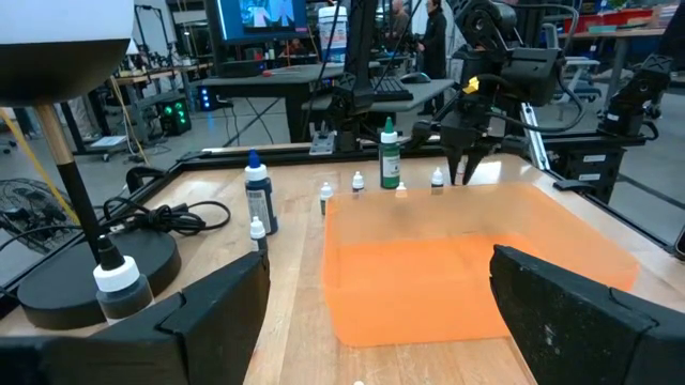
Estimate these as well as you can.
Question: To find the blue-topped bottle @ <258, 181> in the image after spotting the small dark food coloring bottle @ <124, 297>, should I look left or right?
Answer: right

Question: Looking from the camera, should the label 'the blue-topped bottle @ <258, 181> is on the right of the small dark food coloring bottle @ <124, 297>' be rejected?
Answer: no

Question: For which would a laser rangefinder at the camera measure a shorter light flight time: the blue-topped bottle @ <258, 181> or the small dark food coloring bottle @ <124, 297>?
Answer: the small dark food coloring bottle

